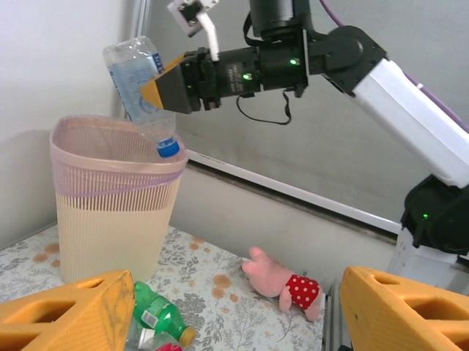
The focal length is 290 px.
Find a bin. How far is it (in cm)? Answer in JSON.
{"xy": [111, 220], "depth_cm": 52.1}
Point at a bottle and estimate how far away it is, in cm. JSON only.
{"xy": [137, 77], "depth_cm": 35.7}
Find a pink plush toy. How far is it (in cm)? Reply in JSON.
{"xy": [287, 281], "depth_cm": 67.3}
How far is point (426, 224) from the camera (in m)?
0.354
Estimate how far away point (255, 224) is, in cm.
92.6
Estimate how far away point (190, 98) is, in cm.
35.3
